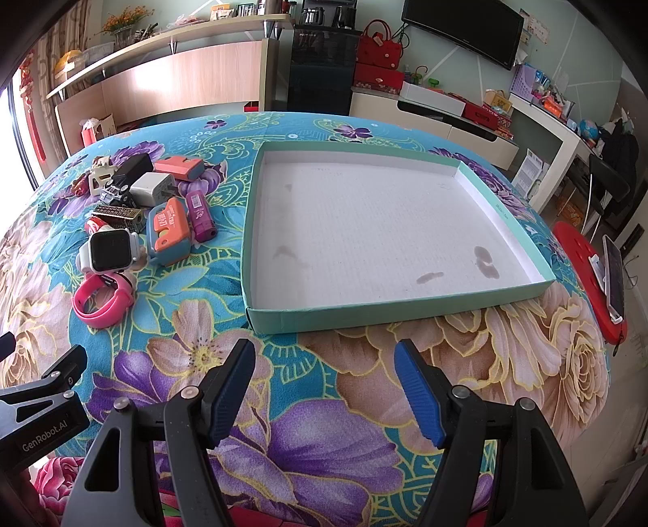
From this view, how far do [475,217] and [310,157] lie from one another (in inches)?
8.73

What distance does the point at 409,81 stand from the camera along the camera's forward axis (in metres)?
1.180

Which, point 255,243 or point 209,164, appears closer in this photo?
point 255,243

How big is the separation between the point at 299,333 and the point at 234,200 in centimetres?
15.9

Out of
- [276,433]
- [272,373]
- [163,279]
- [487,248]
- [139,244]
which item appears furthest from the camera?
[487,248]

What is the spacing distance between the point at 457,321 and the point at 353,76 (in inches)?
51.56

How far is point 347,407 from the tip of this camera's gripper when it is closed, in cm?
4.0

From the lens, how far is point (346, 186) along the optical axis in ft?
0.866

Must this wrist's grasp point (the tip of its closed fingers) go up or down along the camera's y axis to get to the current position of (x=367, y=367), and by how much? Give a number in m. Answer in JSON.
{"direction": "down", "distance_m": 0.019}

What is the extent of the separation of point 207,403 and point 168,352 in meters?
0.093

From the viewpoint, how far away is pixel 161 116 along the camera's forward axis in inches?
47.40

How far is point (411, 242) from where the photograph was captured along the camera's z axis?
0.217 metres

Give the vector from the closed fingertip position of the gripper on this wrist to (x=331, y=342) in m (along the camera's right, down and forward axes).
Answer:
(0.005, 0.004, 0.026)

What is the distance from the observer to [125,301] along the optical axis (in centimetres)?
14.3

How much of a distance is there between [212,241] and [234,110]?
160.1cm

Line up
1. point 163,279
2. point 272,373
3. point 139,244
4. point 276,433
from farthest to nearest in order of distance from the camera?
point 139,244
point 163,279
point 272,373
point 276,433

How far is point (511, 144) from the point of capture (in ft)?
3.966

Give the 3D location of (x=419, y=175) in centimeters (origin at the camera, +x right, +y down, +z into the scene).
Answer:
(13.4, -14.3, 30.6)

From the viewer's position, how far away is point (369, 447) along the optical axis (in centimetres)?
11.6

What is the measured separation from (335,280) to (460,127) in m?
1.637

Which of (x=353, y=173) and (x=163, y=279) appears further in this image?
(x=353, y=173)

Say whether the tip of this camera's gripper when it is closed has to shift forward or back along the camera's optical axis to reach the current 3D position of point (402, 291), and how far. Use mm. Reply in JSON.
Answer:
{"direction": "forward", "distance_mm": 55}

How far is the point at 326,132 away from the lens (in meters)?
0.359

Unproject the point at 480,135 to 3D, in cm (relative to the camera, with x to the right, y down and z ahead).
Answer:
(106.1, -96.4, 121.0)

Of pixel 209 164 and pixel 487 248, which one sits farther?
pixel 209 164

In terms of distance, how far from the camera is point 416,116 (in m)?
1.132

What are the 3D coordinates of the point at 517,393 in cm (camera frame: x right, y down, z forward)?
(15.2, 9.0, 13.4)
